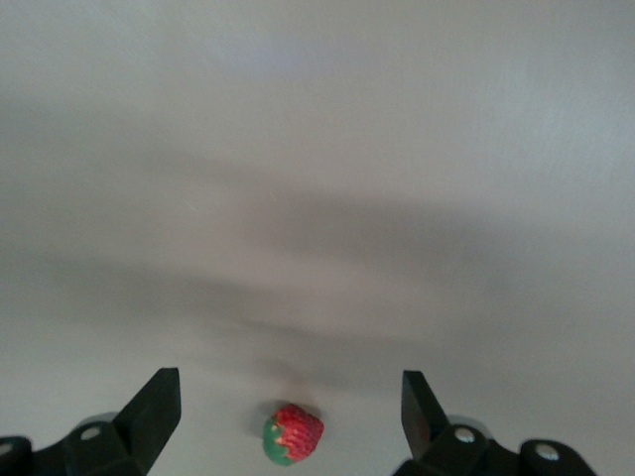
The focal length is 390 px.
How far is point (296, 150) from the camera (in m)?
0.194
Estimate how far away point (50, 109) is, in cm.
18.2
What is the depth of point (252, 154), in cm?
19.3
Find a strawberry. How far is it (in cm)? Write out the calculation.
Pixel: (292, 435)
Edges: (267, 422), (313, 450)
Apparent size = sqrt((313 - 267)**2 + (450 - 422)**2) = 54 px
Actual size ~ 3.1 cm
Depth = focal length * actual size / apparent size = 390 * 3.1 / 54 = 22.4 cm
